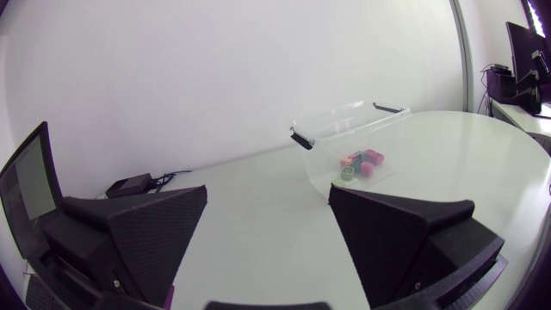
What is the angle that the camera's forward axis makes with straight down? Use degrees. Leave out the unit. 66
